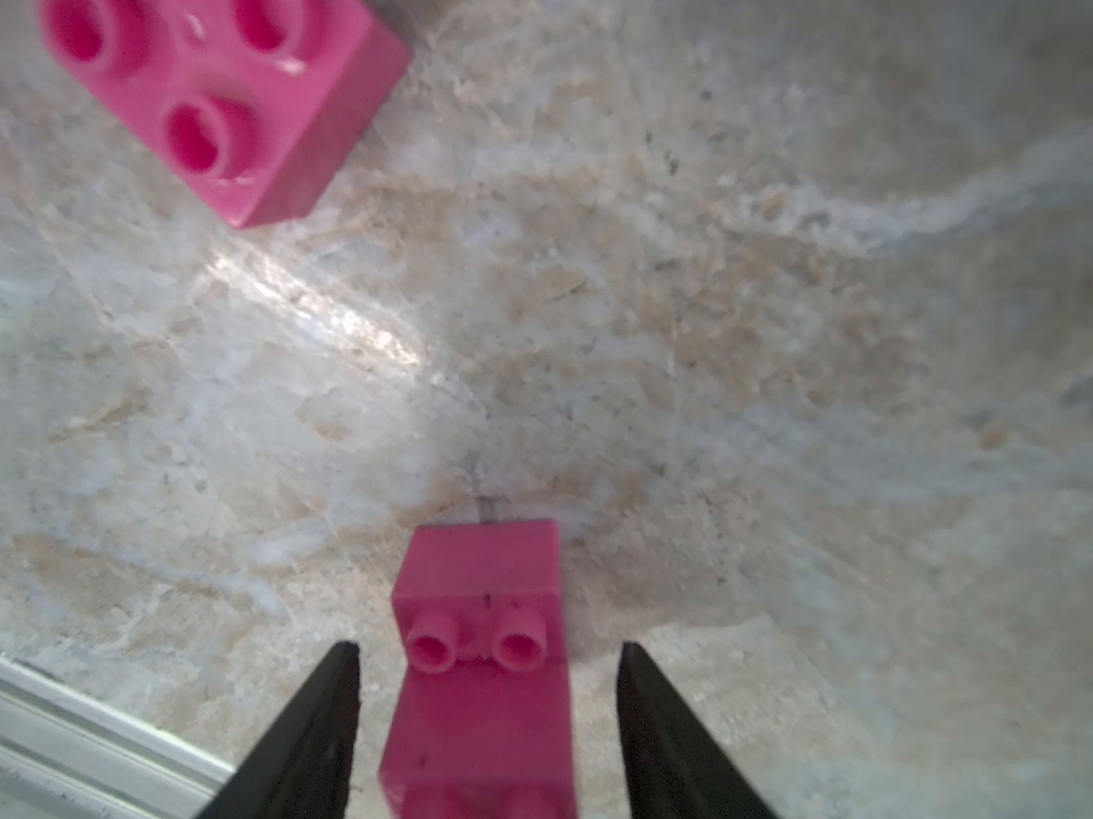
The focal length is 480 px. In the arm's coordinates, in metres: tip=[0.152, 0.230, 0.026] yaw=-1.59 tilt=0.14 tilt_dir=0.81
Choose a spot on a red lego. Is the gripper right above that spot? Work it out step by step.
Red lego: pixel (248, 67)
Spot straight below the gripper: (500, 669)
Error right in the image: about -0.031 m
Error up in the image: about 0.094 m
Image right, in the arm's axes = (cos(yaw), sin(yaw)) = (cos(-1.59), sin(-1.59)) = (-0.019, -1.000)
Image up, in the arm's axes = (-sin(yaw), cos(yaw)) = (1.000, -0.019)
Move = error right * image right + error up * image up = -0.031 * (-0.019, -1.000) + 0.094 * (1.000, -0.019) = (0.095, 0.029) m
Target = tip + move = (0.152, 0.230) + (0.095, 0.029) = (0.247, 0.259) m
Length of the move = sqrt(0.095^2 + 0.029^2) = 0.099 m
Lined up (within 0.02 m)? 0.099 >= 0.02, so no
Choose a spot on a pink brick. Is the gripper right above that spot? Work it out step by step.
Pink brick: pixel (476, 592)
Spot straight below the gripper: (500, 669)
Error right in the image: about -0.004 m
Error up in the image: about 0.020 m
Image right, in the arm's axes = (cos(yaw), sin(yaw)) = (cos(-1.59), sin(-1.59)) = (-0.019, -1.000)
Image up, in the arm's axes = (-sin(yaw), cos(yaw)) = (1.000, -0.019)
Move = error right * image right + error up * image up = -0.004 * (-0.019, -1.000) + 0.020 * (1.000, -0.019) = (0.020, 0.004) m
Target = tip + move = (0.152, 0.230) + (0.020, 0.004) = (0.172, 0.234) m
Length of the move = sqrt(0.020^2 + 0.004^2) = 0.02040 m
Lined up (within 0.02 m)? 0.02040 >= 0.02, so no
